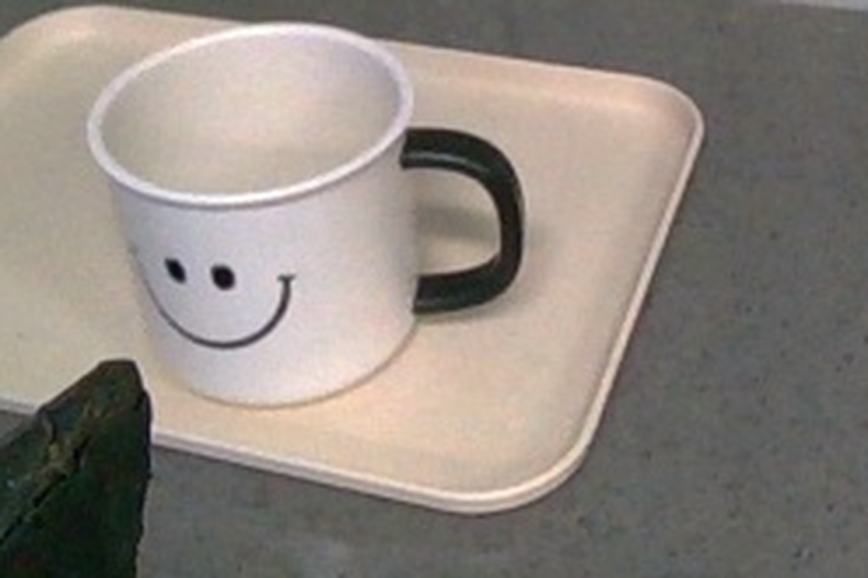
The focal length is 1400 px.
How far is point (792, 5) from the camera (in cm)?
65.7
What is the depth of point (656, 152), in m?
0.552
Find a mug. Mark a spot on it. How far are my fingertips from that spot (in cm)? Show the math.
Where the fingertips would meet: pixel (723, 410), depth ≈ 10.0 cm
Mug: pixel (250, 148), depth ≈ 46.9 cm
Forward = object depth - fingertip depth = 46.9 - 10.0 = 36.9 cm
Right of the fingertips ≈ -13.0 cm
Down from the fingertips ≈ -0.5 cm
Total distance = sqrt(forward^2 + right^2 + down^2) = sqrt(36.9^2 + (-13.0)^2 + (-0.5)^2) = 39.1 cm
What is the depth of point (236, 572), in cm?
37.9
